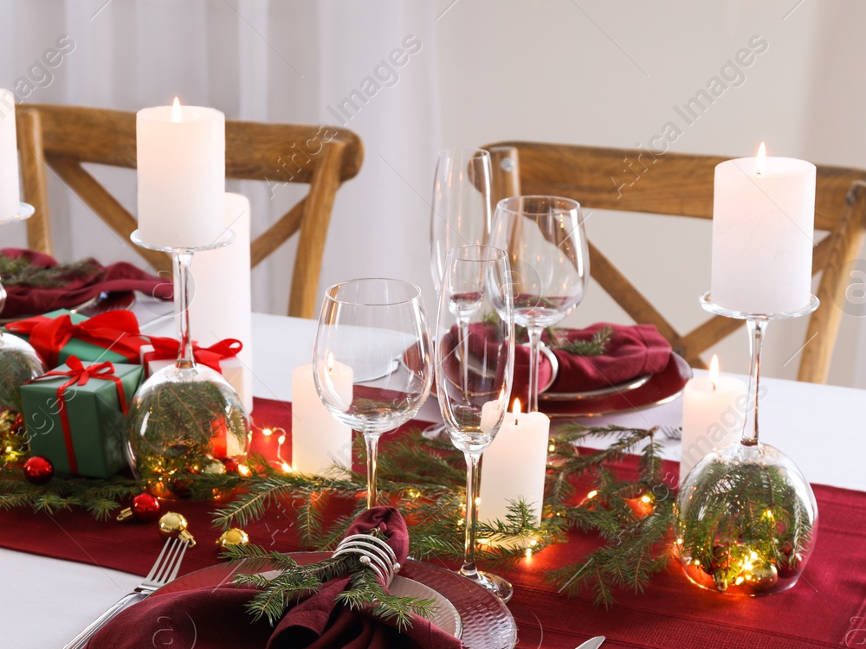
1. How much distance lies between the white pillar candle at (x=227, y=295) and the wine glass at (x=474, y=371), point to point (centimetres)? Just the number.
44.1
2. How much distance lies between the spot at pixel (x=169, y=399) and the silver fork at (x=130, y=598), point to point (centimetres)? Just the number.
20.3
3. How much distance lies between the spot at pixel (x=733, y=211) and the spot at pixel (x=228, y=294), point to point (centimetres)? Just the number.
52.5
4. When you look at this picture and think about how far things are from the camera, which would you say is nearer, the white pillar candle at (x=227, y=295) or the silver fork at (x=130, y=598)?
silver fork
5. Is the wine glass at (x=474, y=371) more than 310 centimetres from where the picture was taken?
no
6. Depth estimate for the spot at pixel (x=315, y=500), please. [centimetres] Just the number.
149.9
